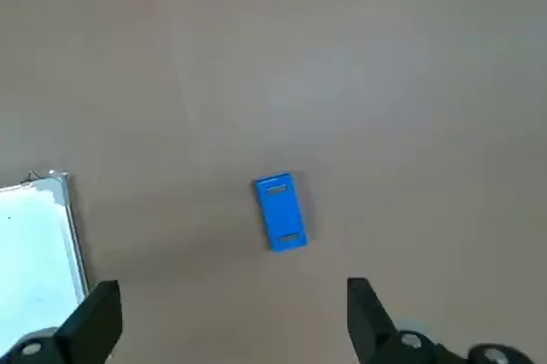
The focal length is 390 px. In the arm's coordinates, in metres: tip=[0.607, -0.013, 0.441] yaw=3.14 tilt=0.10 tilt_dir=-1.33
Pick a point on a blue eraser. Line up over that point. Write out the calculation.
Blue eraser: at (275, 189)
Where the gripper would land: (260, 178)
Offset right in the image ~ 0.021 m
Offset up in the image ~ -0.016 m
Image right, in the arm's axes = (cos(yaw), sin(yaw)) = (cos(3.14), sin(3.14)) = (-1.000, 0.002)
Image up, in the arm's axes = (-sin(yaw), cos(yaw)) = (-0.002, -1.000)
Move = offset right * image right + offset up * image up = 0.021 * (-1.000, 0.002) + (-0.016) * (-0.002, -1.000) = (-0.021, 0.016) m
New position = tip + move = (0.607, -0.013) + (-0.021, 0.016) = (0.586, 0.003) m
Distance to move = sqrt((-0.021)**2 + 0.016**2) = 0.026 m
Lined up to begin with (within 0.02 m)? 0.026 >= 0.02, so no
